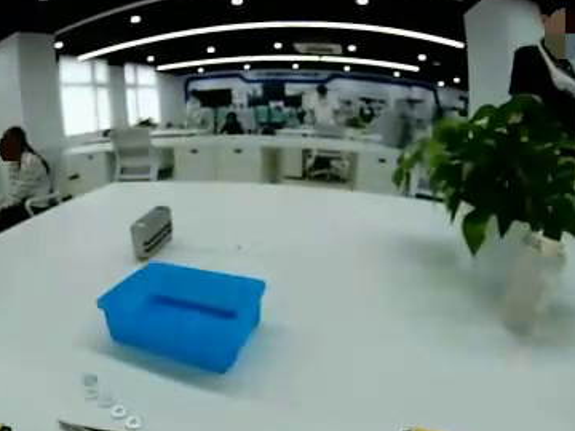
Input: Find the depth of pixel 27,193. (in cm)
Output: ~181 cm
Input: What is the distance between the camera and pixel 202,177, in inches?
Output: ~113 in
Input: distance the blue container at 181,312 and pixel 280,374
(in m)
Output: ~0.16 m
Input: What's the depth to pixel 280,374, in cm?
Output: ~32 cm
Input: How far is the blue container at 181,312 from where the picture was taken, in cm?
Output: ~40 cm
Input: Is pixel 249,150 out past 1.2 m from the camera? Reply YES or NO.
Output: YES
